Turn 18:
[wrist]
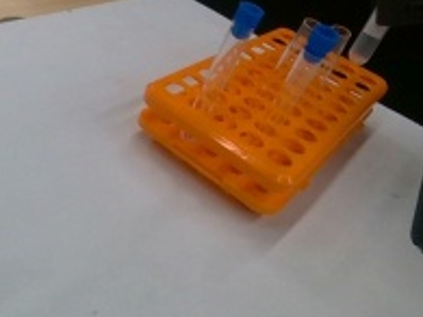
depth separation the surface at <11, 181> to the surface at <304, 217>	75 mm
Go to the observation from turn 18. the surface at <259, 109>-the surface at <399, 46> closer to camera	the surface at <259, 109>
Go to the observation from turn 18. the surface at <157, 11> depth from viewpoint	568 mm
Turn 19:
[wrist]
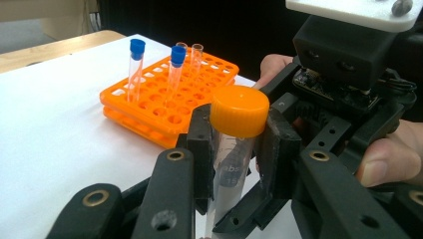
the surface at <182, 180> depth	61 mm
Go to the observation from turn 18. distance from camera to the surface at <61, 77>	396 mm
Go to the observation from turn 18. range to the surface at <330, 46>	291 mm
